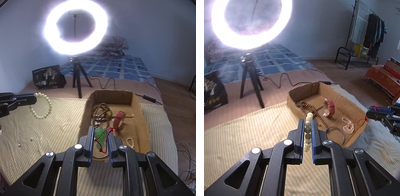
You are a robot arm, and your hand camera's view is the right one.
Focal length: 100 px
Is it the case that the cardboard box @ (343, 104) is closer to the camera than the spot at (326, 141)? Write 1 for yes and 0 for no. 0
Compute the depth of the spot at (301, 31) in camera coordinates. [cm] Approx. 149.2 centimeters.
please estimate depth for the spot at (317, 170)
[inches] Approx. 8.4 inches.
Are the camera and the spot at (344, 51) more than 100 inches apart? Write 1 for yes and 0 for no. 0
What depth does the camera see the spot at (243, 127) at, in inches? Approx. 11.2 inches.
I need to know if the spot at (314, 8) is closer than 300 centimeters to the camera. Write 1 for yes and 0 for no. 1
